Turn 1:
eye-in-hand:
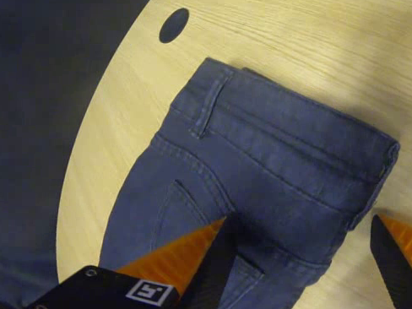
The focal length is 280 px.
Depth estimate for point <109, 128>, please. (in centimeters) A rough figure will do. Approximately 37 centimetres
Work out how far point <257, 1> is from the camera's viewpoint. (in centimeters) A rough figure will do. Approximately 22 centimetres
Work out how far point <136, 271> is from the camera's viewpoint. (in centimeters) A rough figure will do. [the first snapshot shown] Approximately 10 centimetres
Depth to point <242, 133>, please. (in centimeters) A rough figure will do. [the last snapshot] Approximately 19 centimetres
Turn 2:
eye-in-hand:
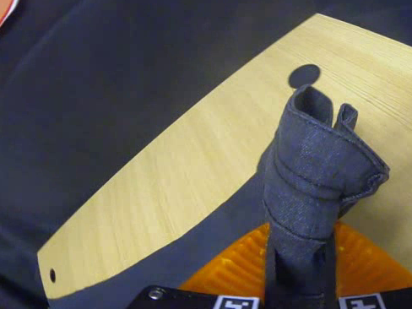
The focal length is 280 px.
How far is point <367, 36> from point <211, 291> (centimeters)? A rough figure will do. Approximately 44 centimetres
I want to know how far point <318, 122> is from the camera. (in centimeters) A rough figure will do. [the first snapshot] Approximately 15 centimetres
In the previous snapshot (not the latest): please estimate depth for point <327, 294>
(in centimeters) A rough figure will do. Approximately 14 centimetres
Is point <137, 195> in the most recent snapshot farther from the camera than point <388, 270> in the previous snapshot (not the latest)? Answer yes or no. Yes
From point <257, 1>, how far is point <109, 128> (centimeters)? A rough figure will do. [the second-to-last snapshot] Approximately 27 centimetres
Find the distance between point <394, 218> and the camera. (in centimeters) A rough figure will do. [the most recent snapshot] Approximately 20 centimetres
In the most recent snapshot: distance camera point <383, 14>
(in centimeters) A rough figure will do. Approximately 42 centimetres
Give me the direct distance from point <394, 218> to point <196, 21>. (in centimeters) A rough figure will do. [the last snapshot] Approximately 39 centimetres
